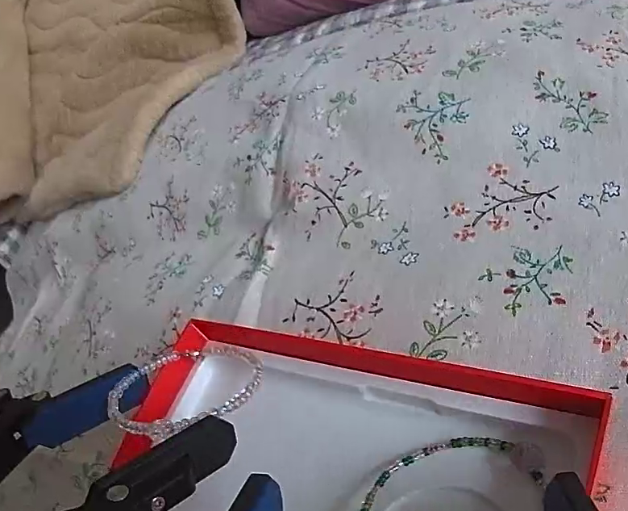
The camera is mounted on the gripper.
Given the surface at x=604, y=440 and the surface at x=438, y=17, return the one farther from the camera. -> surface at x=438, y=17
Estimate the camera's range to the surface at x=478, y=407. Give it in millimeters. -> 148
Need the camera-distance difference: the surface at x=82, y=332 minus the surface at x=345, y=392. Give it in millimeters. -> 194
How far is the surface at x=71, y=66 from me, looking through this camera? Give it in millimeters. -> 643
Find the distance between the surface at x=112, y=106 and the camera. Give it in millimeters. -> 610
